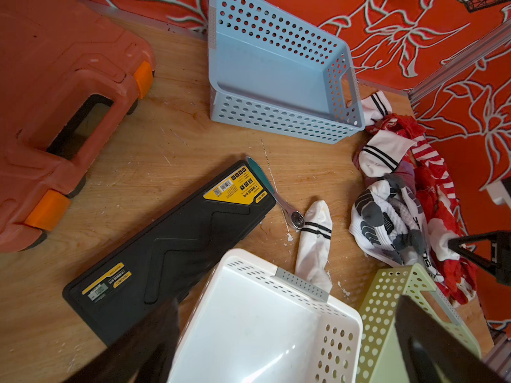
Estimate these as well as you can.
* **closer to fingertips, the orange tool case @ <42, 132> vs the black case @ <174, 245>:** the black case
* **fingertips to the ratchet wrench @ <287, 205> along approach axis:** 25.2 cm
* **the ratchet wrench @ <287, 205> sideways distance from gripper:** 0.4 cm to the right
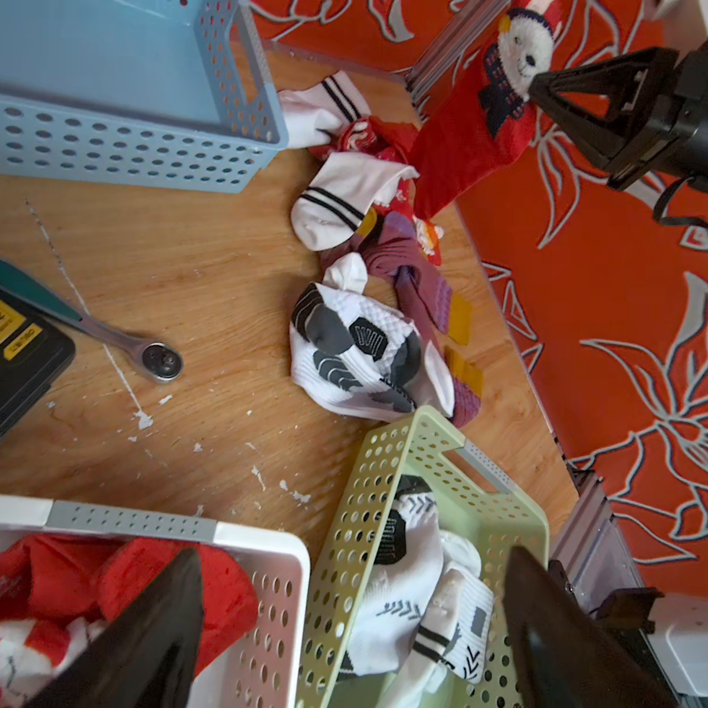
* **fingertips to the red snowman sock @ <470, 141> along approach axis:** 35.7 cm
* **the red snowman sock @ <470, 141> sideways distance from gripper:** 11.5 cm to the right
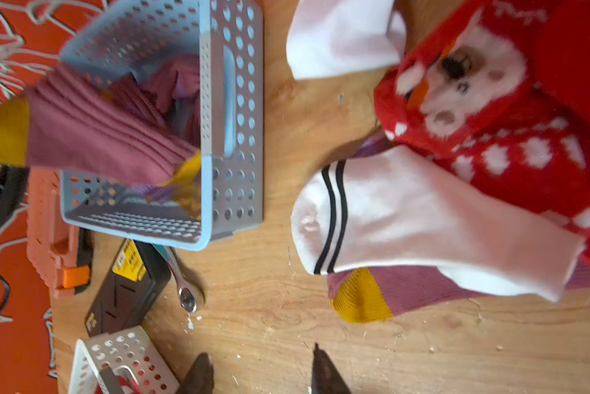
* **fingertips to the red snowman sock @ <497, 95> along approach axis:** 8.0 cm
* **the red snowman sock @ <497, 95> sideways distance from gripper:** 11.2 cm to the right
